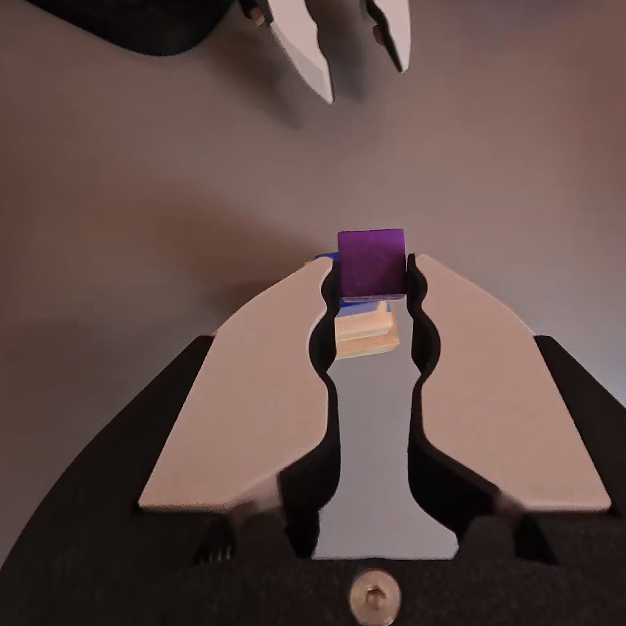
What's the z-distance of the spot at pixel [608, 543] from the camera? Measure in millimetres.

55 mm.

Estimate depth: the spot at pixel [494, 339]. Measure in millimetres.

89 mm.

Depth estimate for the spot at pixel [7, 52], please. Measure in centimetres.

36.0 cm.

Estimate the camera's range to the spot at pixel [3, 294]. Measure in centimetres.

32.7 cm.

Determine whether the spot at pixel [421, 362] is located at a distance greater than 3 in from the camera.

Yes.

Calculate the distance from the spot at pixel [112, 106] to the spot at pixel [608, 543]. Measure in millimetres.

392 mm.

